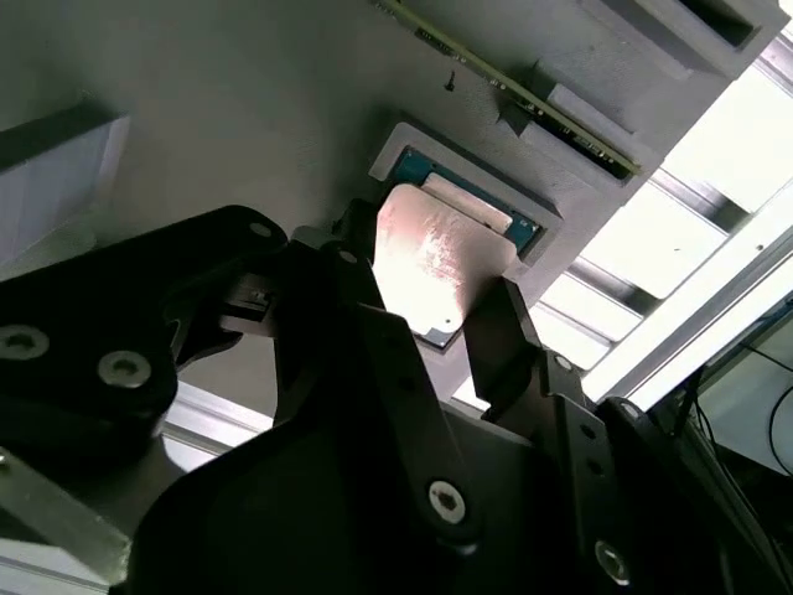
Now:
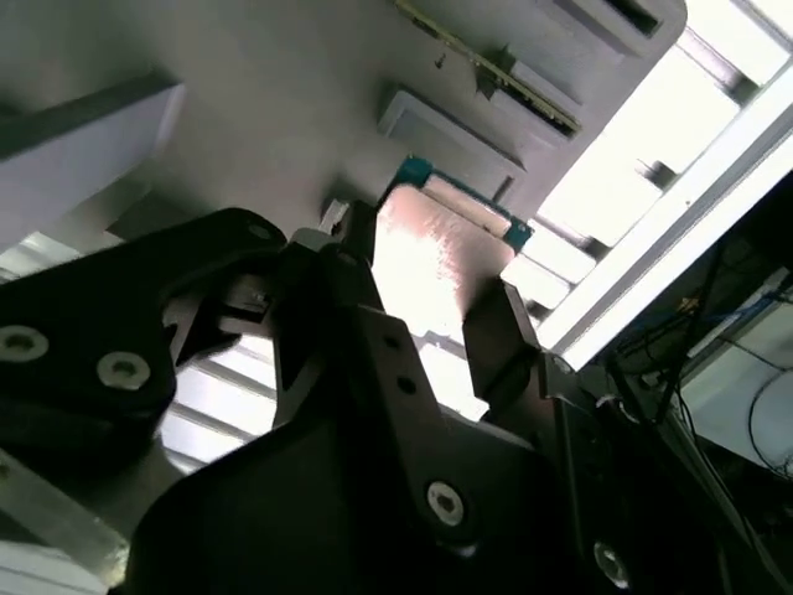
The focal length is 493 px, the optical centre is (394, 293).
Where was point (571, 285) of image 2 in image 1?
[613, 343]
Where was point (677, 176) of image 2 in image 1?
[748, 216]
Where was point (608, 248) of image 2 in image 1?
[659, 300]
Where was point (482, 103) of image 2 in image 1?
[508, 137]
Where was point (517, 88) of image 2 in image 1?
[554, 118]
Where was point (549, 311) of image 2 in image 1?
[582, 371]
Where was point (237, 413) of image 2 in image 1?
hidden
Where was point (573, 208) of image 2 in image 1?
[615, 256]
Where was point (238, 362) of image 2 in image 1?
[217, 429]
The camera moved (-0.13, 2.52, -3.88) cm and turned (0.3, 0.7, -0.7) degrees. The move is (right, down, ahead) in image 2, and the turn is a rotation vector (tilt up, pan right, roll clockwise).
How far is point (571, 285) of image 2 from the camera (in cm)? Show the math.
In image 1: (613, 343)
Lens distortion: small
With the camera's turn undone = (613, 343) rotated by (-0.3, -0.7, 0.7) degrees = (605, 348)
Disparity in y = 348 - 285 = 63 px
Pixels from centre = 348 - 293 = 55 px
Depth = (focal length * move down - pixels from centre * move ahead) / disparity = (493 * 2.52 - 55 * (-3.88)) / 63 = (1242.36 - (-213.4)) / 63 = 1455.76 / 63 = 23.1 cm
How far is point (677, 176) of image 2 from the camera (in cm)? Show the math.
In image 1: (748, 216)
Lens distortion: small
With the camera's turn undone = (748, 216) rotated by (-0.3, -0.7, 0.7) degrees = (740, 224)
Disparity in x = 740 - 677 = 63 px
Pixels from centre = 740 - 394 = 346 px
Depth = (focal length * move right - pixels from centre * move ahead) / disparity = (493 * (-0.13) - 346 * (-3.88)) / 63 = (-64.09 - (-1342.48)) / 63 = 1278.39 / 63 = 20.3 cm
